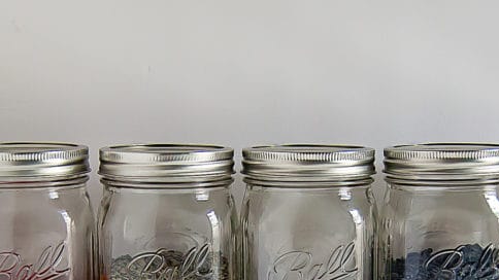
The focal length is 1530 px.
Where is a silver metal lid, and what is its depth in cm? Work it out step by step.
Location: (307, 164)
Opposite edges: (242, 164), (373, 164)
Size in pixels = 373 - 242 = 131 px
Physical size ≈ 8.6 cm
Depth = focal length × physical size / size in pixels = 1530 × 8.6 / 131 = 100.4 cm
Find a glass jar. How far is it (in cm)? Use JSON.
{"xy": [167, 276], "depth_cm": 100.8}
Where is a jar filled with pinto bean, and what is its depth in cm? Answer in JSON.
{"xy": [308, 275], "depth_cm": 102.3}
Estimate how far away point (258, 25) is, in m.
1.091
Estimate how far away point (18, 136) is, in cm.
110.4
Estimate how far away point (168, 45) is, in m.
1.093
